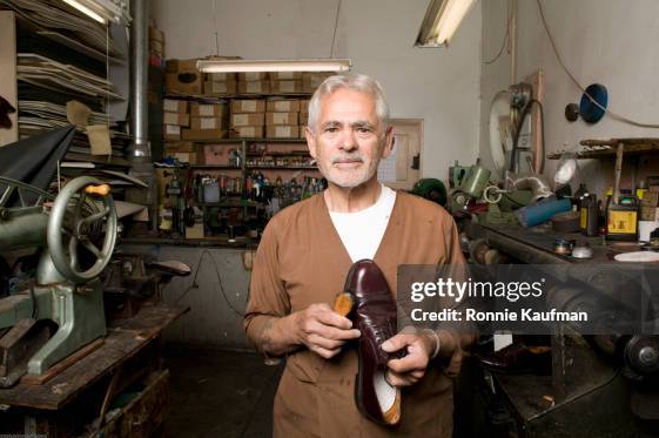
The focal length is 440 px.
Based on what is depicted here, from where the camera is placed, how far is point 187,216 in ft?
15.3

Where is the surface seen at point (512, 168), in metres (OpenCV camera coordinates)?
(1.59, -0.44, 3.85)

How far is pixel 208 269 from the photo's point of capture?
4096 mm

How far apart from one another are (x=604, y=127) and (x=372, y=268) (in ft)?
8.24

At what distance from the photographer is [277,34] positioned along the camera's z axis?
5.92m

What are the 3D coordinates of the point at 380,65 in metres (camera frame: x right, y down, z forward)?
(0.67, -2.03, 5.85)

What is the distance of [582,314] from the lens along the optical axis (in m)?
1.18

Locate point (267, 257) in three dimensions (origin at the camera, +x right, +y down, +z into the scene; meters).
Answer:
(-0.17, 0.10, 1.20)

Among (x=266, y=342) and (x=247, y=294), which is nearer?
(x=266, y=342)

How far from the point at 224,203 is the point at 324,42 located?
8.91ft

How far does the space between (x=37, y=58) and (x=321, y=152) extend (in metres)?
3.11

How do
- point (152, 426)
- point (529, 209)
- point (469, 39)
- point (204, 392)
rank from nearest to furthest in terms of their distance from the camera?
1. point (152, 426)
2. point (529, 209)
3. point (204, 392)
4. point (469, 39)

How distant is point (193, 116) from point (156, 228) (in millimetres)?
1755

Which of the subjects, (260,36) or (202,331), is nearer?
(202,331)

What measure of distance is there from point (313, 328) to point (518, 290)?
749 millimetres

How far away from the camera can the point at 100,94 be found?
4.02 metres

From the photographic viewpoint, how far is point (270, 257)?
47.0 inches

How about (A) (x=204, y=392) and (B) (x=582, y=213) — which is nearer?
(B) (x=582, y=213)

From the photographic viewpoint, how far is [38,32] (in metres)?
3.36

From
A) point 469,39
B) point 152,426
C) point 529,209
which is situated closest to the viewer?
point 152,426

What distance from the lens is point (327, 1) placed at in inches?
231

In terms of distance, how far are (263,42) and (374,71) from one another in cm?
152

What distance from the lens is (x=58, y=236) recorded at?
4.43 ft
